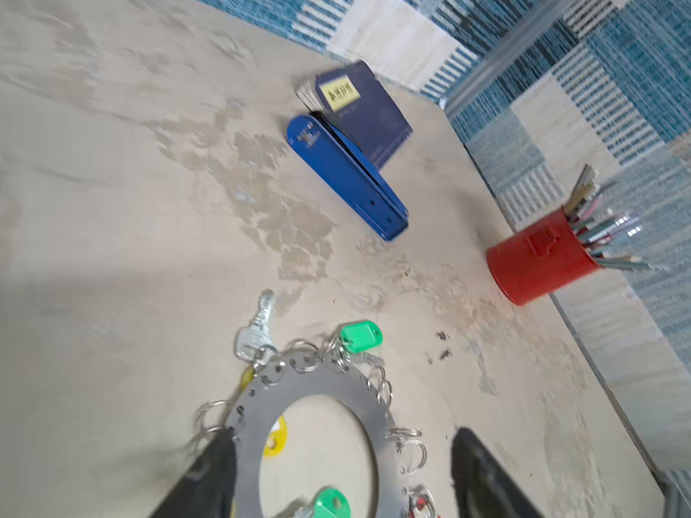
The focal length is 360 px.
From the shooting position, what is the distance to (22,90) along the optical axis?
0.717 ft

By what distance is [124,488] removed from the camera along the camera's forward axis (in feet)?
0.558

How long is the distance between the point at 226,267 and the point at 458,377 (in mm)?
247

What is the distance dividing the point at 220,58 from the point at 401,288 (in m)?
0.285

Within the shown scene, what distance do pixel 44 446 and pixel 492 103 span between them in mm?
816

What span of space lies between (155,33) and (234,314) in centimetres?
25.5

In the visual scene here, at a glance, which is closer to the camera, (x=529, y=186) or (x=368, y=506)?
(x=368, y=506)

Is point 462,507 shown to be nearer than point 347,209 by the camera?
Yes

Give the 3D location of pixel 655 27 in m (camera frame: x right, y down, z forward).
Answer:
(0.484, -0.339, 0.549)

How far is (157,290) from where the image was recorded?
217mm

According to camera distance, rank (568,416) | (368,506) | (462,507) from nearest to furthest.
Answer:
1. (462,507)
2. (368,506)
3. (568,416)

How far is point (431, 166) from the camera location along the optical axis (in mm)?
569

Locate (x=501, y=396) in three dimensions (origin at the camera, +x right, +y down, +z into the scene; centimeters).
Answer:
(16.6, 13.7, 39.6)

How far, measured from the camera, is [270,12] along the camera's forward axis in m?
0.457

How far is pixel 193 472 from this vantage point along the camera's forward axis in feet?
0.262

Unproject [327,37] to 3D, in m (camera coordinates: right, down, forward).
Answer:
(-0.028, -0.311, 0.525)

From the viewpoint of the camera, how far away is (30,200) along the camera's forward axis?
0.642 feet

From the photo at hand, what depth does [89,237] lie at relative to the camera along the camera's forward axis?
206 mm

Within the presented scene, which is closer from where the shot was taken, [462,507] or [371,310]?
[462,507]

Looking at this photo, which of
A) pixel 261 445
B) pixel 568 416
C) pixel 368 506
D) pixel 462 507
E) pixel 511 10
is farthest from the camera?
pixel 511 10

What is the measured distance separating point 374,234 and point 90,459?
283 millimetres

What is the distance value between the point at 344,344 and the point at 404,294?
10.5cm

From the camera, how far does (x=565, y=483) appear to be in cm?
39.7
